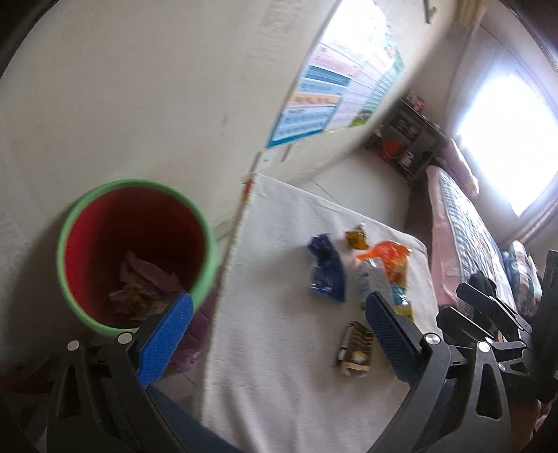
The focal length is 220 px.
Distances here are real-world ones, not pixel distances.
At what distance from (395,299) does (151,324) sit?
34.6cm

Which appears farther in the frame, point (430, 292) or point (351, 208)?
point (351, 208)

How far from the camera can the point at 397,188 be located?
1.819 meters

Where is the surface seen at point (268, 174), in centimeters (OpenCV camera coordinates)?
(-4.0, -22.0, 75.8)

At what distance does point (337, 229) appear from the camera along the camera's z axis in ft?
1.413

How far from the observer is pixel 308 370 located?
0.823 feet

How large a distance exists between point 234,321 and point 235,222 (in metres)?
0.163

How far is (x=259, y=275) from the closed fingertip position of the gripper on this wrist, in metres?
0.180

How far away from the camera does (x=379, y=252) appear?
1.230 feet

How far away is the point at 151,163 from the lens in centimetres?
31.1

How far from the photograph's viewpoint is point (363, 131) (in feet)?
4.875

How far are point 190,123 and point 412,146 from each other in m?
2.421

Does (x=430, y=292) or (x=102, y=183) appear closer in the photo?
(x=102, y=183)

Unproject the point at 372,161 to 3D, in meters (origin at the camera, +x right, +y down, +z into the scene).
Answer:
(0.945, -0.742, 1.935)

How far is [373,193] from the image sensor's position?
1539mm

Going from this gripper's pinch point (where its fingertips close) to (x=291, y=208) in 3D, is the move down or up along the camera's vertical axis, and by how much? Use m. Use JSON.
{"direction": "up", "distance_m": 0.084}

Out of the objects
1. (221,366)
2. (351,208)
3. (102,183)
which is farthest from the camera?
(351,208)

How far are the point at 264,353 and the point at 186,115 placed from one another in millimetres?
379

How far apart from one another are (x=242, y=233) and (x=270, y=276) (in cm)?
8.0

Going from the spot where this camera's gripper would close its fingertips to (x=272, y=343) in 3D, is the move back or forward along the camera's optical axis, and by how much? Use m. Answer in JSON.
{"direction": "forward", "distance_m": 0.127}

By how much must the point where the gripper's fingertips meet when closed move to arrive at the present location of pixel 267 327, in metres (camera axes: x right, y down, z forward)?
(-0.015, 0.088, 0.138)

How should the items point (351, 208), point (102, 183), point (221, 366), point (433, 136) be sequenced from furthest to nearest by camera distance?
point (433, 136)
point (351, 208)
point (102, 183)
point (221, 366)

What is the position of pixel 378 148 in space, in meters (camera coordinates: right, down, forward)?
(1.106, -0.953, 2.070)

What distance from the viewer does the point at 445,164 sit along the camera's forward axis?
1.564 meters

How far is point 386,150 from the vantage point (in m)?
2.019

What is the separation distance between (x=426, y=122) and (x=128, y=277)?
2.548m
